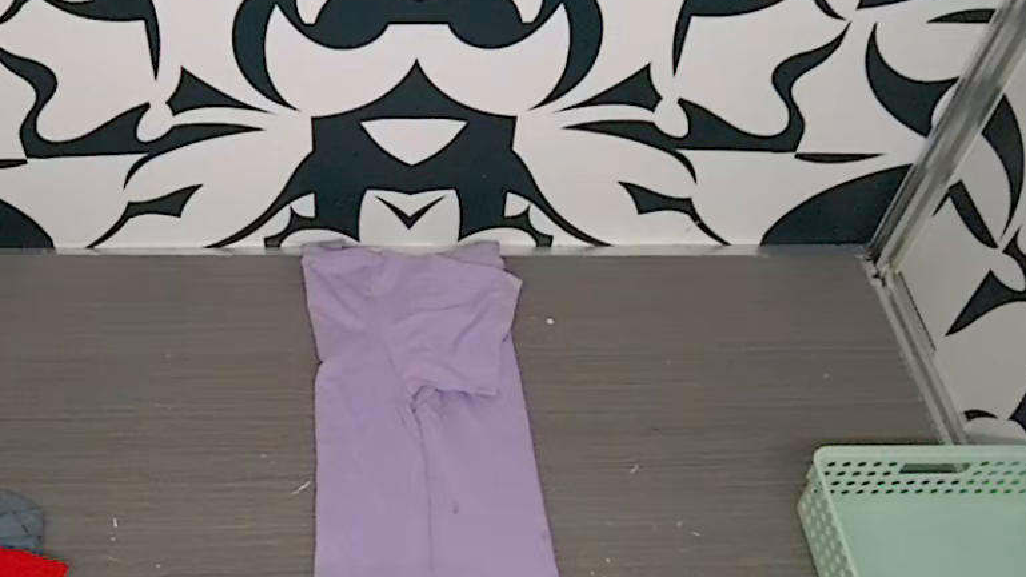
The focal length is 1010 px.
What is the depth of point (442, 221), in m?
1.247
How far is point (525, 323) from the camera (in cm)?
117.3
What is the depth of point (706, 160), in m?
1.187
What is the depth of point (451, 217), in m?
1.248
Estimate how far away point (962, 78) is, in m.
1.086
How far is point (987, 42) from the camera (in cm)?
104.5
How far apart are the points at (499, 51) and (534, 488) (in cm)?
46.1
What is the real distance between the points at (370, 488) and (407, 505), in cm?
4.2
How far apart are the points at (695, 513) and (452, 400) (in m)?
0.272
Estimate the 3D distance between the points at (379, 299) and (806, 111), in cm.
52.2
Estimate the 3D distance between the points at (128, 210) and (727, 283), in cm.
74.4
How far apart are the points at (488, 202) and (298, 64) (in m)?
0.287
